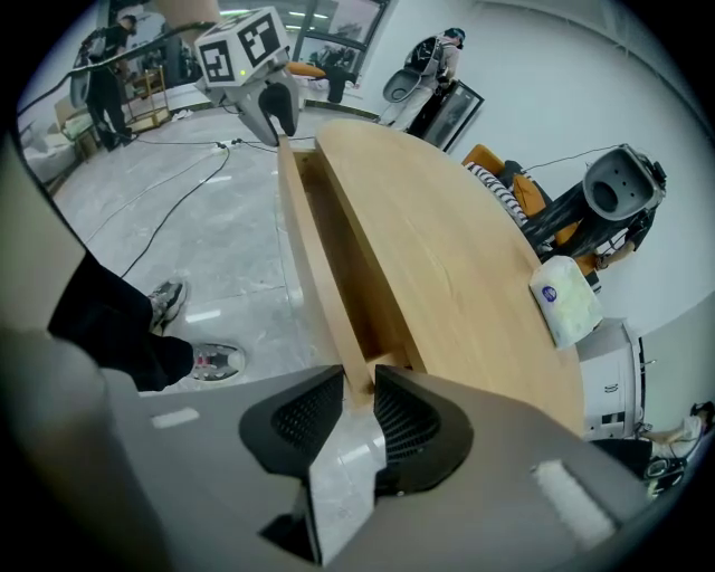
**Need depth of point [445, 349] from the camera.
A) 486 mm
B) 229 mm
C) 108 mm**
C)

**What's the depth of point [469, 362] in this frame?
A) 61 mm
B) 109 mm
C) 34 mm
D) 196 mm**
B)

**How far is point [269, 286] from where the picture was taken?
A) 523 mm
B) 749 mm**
A)

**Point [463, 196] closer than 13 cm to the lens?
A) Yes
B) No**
B)

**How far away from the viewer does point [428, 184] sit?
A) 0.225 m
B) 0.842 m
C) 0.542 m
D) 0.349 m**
A)

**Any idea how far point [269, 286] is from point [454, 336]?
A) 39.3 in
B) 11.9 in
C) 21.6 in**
C)

